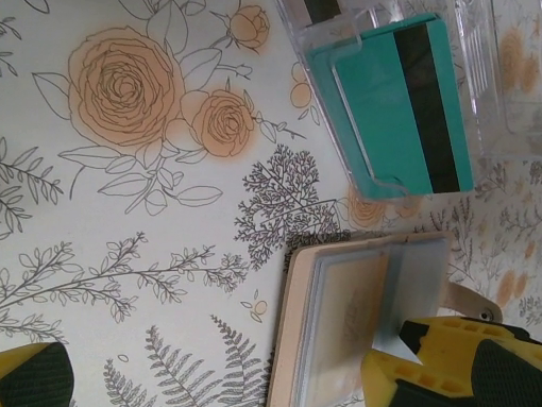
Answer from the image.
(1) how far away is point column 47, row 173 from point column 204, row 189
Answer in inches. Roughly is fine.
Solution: 2
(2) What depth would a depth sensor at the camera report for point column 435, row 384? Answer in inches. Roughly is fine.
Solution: 8
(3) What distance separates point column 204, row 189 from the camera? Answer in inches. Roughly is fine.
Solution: 7
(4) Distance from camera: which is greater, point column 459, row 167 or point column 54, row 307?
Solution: point column 459, row 167
